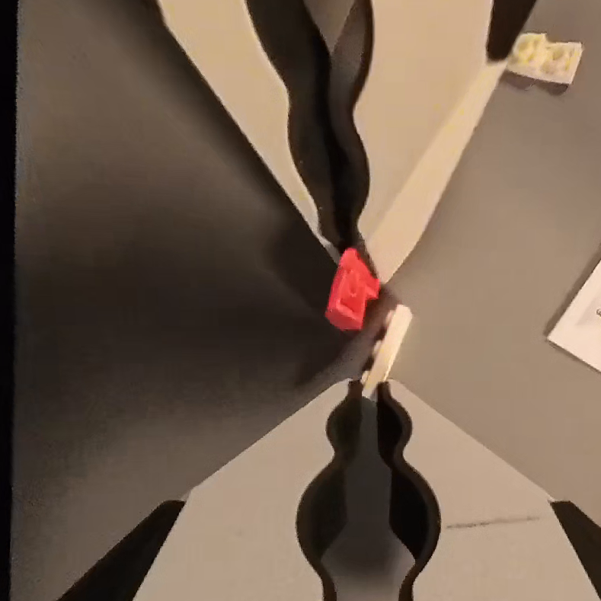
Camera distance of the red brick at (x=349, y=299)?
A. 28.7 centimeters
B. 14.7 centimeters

B. 14.7 centimeters

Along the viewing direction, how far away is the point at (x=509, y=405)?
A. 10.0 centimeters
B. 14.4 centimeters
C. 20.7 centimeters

B. 14.4 centimeters

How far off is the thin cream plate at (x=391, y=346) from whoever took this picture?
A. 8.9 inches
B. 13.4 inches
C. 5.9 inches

C. 5.9 inches

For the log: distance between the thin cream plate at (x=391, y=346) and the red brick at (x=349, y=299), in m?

0.016 meters

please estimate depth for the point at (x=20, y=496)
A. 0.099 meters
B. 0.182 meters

B. 0.182 meters

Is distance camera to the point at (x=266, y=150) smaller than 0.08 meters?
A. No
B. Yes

A. No

